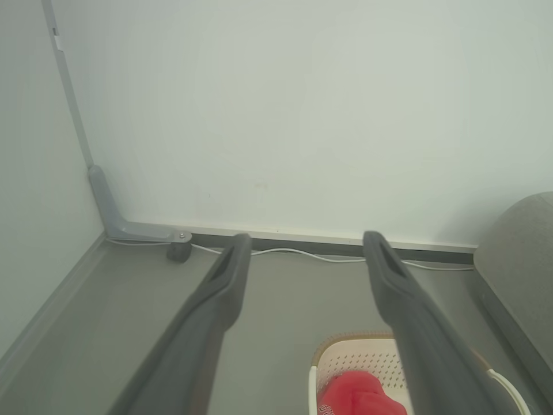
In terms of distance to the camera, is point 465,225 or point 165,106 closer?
point 165,106

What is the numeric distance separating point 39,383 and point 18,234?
264 millimetres

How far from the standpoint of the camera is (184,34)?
0.551 meters

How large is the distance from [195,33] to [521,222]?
75.9cm

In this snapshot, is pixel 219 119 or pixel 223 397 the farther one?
pixel 219 119

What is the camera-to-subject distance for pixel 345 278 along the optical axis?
2.438ft

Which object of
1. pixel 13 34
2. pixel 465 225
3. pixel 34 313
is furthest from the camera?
pixel 465 225

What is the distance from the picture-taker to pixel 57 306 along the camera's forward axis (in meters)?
0.620

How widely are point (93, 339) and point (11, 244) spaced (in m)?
0.231

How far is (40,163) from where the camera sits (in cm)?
54.4

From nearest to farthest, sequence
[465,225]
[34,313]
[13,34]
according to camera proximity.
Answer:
[13,34] → [34,313] → [465,225]

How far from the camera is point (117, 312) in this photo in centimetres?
63.9

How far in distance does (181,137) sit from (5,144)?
293 mm

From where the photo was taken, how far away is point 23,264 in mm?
521

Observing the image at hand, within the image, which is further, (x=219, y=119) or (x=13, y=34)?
(x=219, y=119)

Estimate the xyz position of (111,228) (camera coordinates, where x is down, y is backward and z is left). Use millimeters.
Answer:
(53, -747, 408)

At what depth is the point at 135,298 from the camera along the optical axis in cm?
67.1

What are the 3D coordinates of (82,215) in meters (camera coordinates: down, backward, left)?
(0.019, -0.667, 0.427)

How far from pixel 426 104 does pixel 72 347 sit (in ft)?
2.865

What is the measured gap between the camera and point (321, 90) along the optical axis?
23.03 inches

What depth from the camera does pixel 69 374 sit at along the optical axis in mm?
522

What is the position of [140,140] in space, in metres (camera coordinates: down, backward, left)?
(-0.151, -0.675, 0.301)

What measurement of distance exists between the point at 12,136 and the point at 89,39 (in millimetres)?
229
